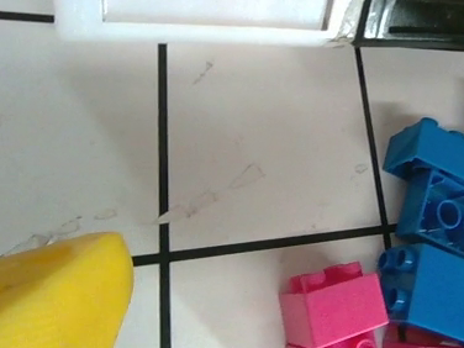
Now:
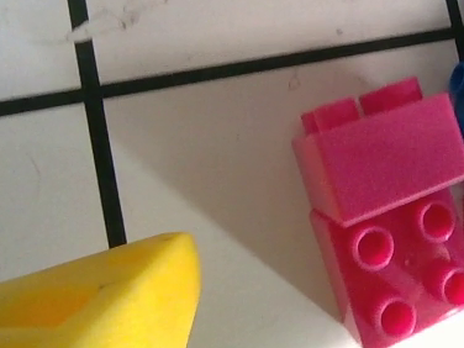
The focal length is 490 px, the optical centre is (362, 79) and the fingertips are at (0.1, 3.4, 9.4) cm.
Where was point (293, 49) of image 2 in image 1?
[285, 236]
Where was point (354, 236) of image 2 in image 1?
out of view
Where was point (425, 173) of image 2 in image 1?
[360, 321]
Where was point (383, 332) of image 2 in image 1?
out of view
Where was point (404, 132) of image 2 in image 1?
[350, 295]
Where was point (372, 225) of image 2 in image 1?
out of view
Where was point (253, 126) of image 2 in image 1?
[256, 284]
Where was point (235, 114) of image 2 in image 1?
[246, 275]
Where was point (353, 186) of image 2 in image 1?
[319, 326]
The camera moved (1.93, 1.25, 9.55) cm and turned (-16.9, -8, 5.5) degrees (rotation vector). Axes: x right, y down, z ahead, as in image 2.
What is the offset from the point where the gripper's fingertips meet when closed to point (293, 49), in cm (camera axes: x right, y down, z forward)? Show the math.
In image 1: (285, 236)
Lens distortion: small
Corrected for the turn = (285, 236) rotated by (16.9, 8, -5.5) degrees = (364, 89)
Shift in x = 364 - 293 = 71 px
Pixels from centre = 364 - 362 = 2 px
Depth = (focal length * move right - pixels from centre * move ahead) / shift = (490 * 1.93 - 2 * 9.55) / 71 = (945.7 - 19.1) / 71 = 926.6 / 71 = 13.1 cm
Right of the camera = (x - centre x) * depth / focal length = (293 - 362) * 13.1 / 490 = -1.8 cm
Down from the camera = (y - centre y) * depth / focal length = (49 - 79) * 13.1 / 490 = -0.8 cm
Offset = (right, down, depth) - fingertips = (-1.8, -0.8, 13.1) - (0.1, 3.4, 9.4) = (-1.9, -4.2, 3.7) cm
Between the fingers? no
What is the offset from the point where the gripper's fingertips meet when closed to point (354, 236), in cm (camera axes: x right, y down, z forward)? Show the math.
In image 1: out of view, so can't triangulate
Estimated depth: about 10.6 cm
Right of the camera = (x - centre x) * depth / focal length = (354 - 362) * 10.6 / 490 = -0.2 cm
Down from the camera = (y - centre y) * depth / focal length = (236 - 79) * 10.6 / 490 = 3.4 cm
Offset = (right, down, depth) - fingertips = (-0.2, 3.4, 10.6) - (0.1, 3.4, 9.4) = (-0.3, 0.0, 1.2) cm
Between the fingers? maybe
